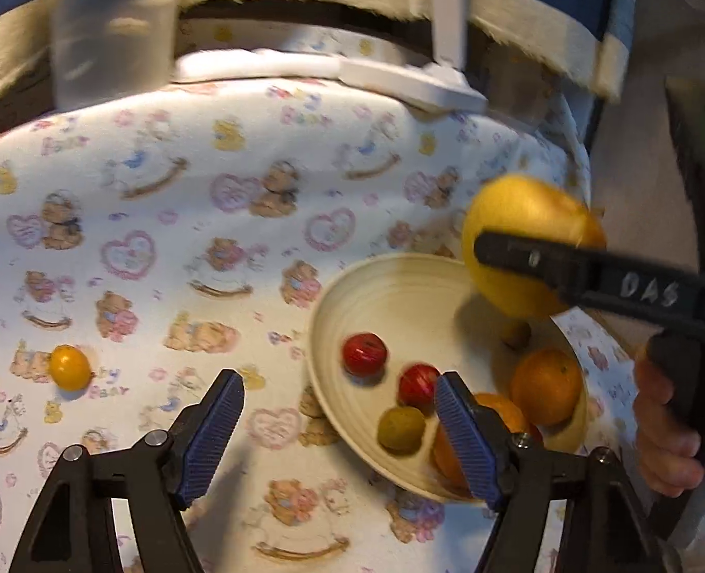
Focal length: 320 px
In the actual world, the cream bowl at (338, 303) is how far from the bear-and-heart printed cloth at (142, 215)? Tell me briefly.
That's roughly 13.3 centimeters.
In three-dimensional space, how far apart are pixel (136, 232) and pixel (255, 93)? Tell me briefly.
About 10.0 centimeters apart.
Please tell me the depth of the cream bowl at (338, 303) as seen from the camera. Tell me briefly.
Somewhere near 20.5 centimeters.
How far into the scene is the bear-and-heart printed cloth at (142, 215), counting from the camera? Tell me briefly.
Approximately 14.2 centimeters.
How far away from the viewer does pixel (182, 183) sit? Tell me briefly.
I'd estimate 14.3 centimeters.
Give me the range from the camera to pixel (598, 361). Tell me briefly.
That's 24.6 centimeters.
